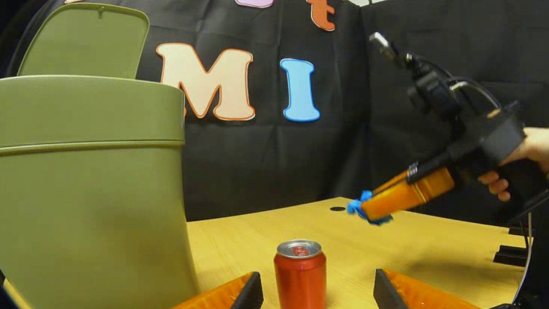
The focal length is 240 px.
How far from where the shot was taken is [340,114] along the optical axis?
0.995 meters

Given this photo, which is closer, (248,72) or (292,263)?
(292,263)

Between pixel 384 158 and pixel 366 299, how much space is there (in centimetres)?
87.5

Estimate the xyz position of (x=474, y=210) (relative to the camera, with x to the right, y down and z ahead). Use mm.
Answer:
(764, 240, 659)

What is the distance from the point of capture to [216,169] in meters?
0.734

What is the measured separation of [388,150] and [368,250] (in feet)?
2.330

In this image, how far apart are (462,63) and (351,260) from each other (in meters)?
1.029

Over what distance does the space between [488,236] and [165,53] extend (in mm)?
1023

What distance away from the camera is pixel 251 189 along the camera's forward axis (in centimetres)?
79.1

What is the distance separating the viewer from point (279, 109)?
0.848 metres

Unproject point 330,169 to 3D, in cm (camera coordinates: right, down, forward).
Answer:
(22.7, 6.7, 95.7)

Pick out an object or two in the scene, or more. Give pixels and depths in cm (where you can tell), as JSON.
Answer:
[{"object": "red pop can", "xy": [300, 280], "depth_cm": 20.2}, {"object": "paper", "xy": [356, 207]}, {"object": "green bin", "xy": [79, 194]}]

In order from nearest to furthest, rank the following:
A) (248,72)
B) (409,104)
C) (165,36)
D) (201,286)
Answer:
(201,286), (165,36), (248,72), (409,104)

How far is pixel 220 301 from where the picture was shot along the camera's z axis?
0.322 ft

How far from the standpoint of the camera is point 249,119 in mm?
791

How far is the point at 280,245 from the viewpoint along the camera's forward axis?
232 millimetres

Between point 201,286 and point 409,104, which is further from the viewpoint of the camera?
point 409,104

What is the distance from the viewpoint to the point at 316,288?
0.206 meters
